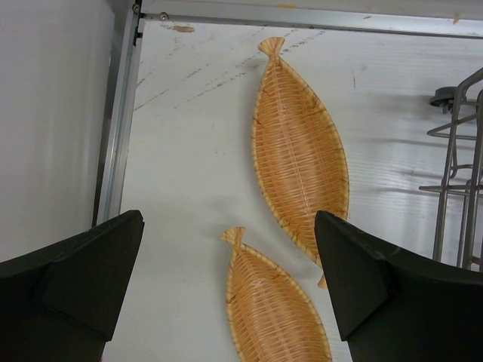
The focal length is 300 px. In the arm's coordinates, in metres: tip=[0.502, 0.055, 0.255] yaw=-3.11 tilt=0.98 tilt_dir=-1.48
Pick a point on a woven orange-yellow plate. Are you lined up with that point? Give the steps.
Woven orange-yellow plate: pixel (275, 324)
Where the gripper would land if lowered vertically: (256, 213)
Offset right in the picture ~ 0.023 m
Offset up in the picture ~ -0.140 m
Picture right, in the arm's axes = (cos(yaw), sin(yaw)) = (cos(-3.11), sin(-3.11)) = (-1.000, -0.032)
Picture up, in the arm's axes = (-sin(yaw), cos(yaw)) = (0.032, -1.000)
Move = offset right * picture right + offset up * picture up = 0.023 * (-1.000, -0.032) + (-0.140) * (0.032, -1.000) = (-0.027, 0.139) m
Target = tip + move = (0.502, 0.055) + (-0.027, 0.139) = (0.475, 0.194) m
Distance to move = sqrt((-0.027)**2 + 0.139**2) = 0.142 m
Lined up (within 0.02 m)? 0.142 >= 0.02, so no
